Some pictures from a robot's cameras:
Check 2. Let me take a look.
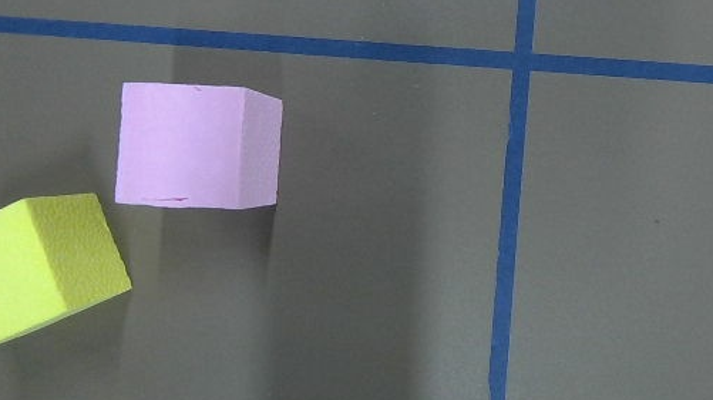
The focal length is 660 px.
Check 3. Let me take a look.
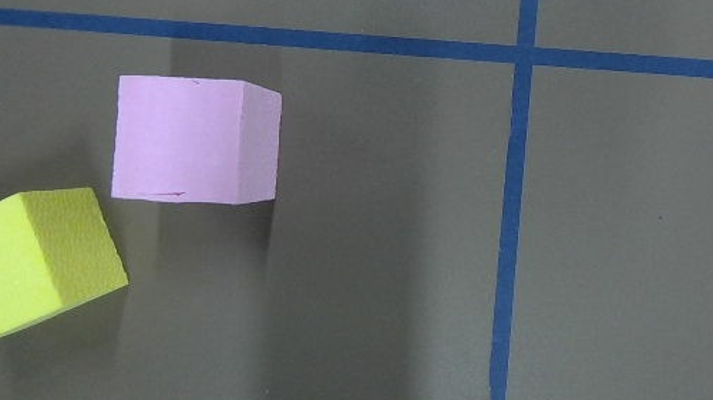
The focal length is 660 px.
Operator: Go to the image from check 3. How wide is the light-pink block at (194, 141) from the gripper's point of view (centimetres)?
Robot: approximately 8.2 cm
